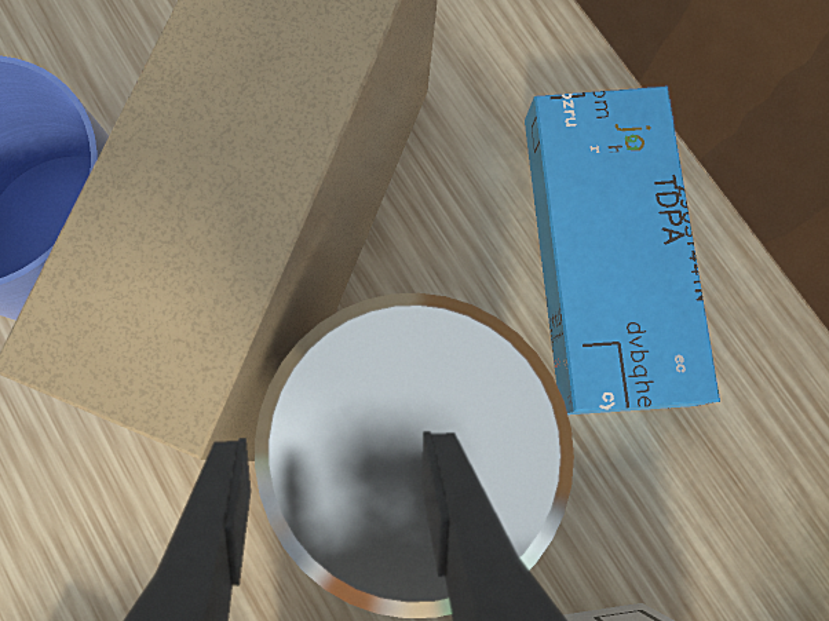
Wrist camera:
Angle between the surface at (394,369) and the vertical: 90°
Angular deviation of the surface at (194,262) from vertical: 90°
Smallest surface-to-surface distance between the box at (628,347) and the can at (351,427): 0.022 metres
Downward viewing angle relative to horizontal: 78°
